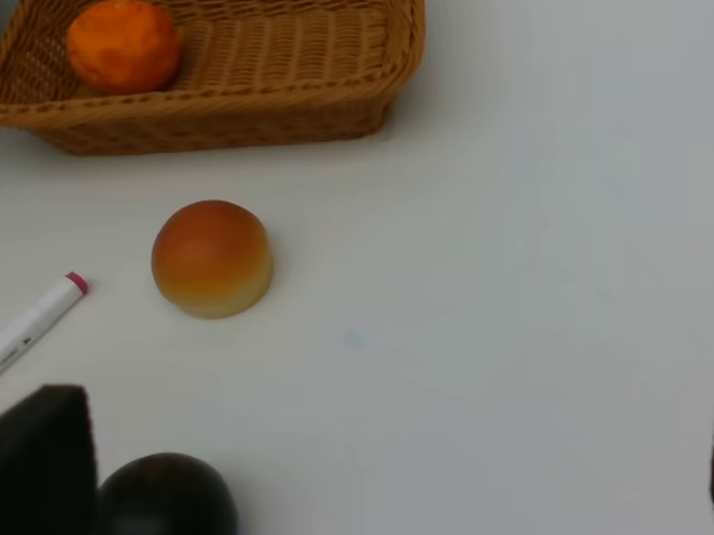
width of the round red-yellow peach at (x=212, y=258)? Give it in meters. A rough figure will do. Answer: 0.07 meters
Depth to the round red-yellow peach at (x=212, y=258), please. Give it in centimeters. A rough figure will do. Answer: 44 centimeters
